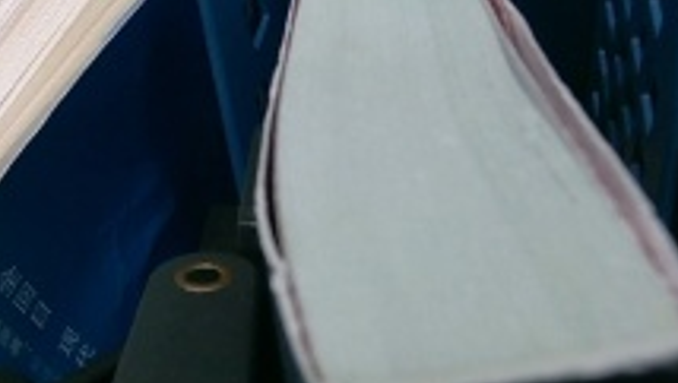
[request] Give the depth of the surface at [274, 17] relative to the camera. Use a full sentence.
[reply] The camera sees the surface at [274, 17] at a depth of 0.16 meters.
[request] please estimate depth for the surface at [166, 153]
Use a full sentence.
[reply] Relative to the camera, the surface at [166, 153] sits at a depth of 0.16 meters.
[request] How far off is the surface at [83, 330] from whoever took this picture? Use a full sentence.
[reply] From the lens, the surface at [83, 330] is about 0.14 meters away.
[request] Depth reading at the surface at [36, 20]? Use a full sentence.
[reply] Looking through the camera, the surface at [36, 20] is about 0.13 meters away.
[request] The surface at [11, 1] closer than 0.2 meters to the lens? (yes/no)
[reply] yes
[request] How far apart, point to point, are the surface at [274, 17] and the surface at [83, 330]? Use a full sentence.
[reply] The vector from the surface at [274, 17] to the surface at [83, 330] has a length of 0.08 meters.
